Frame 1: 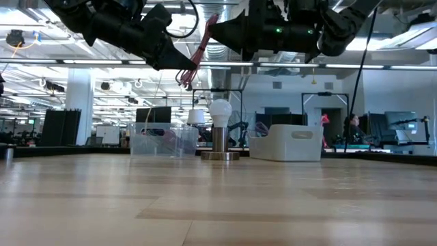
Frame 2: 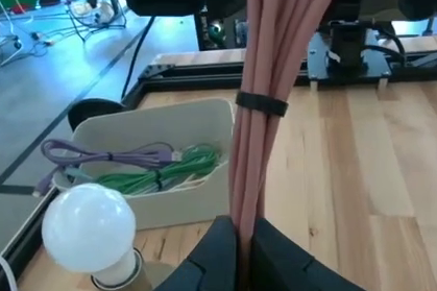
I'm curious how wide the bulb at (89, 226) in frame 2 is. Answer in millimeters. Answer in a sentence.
Measured across, the bulb at (89, 226) in frame 2 comes to 55 mm.
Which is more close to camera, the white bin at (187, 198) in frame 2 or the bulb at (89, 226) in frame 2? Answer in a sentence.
Weighing the white bin at (187, 198) in frame 2 against the bulb at (89, 226) in frame 2 for camera distance, the nearer is the bulb.
